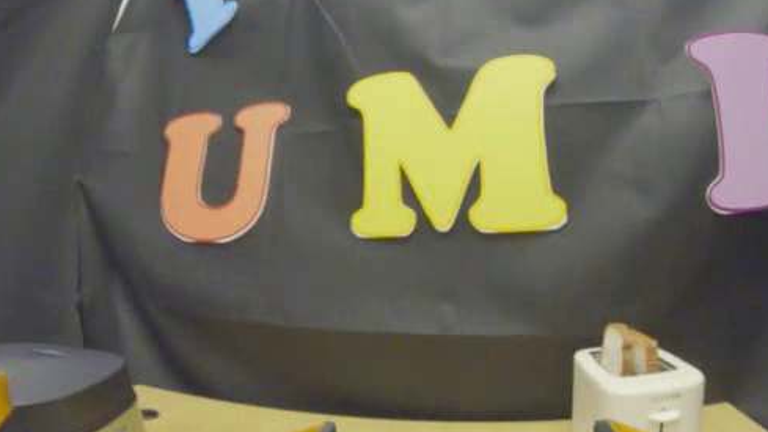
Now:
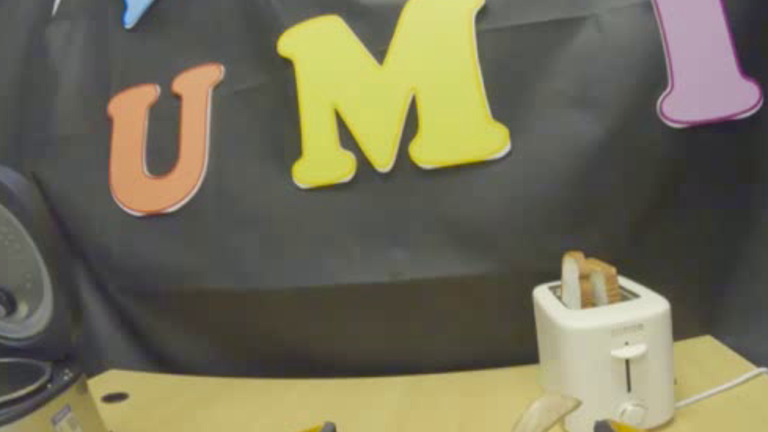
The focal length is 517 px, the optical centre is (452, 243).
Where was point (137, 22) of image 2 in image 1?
[202, 48]
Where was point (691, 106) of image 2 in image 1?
[738, 194]
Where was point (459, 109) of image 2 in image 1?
[521, 180]
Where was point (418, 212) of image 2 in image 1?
[472, 273]
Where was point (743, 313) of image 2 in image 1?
[763, 384]
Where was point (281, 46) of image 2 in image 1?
[351, 96]
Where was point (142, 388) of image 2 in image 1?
[173, 408]
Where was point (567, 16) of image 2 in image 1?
[631, 98]
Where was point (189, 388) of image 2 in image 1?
[223, 416]
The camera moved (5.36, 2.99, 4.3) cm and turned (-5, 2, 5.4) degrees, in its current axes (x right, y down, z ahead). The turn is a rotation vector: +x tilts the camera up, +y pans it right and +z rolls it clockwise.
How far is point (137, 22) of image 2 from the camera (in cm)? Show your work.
In image 1: (202, 48)
Lens distortion: too large to triangulate
Depth by eye ≈ 87.1 cm
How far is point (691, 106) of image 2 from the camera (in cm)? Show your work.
In image 1: (738, 194)
Lens distortion: too large to triangulate
Depth by eye ≈ 62.7 cm
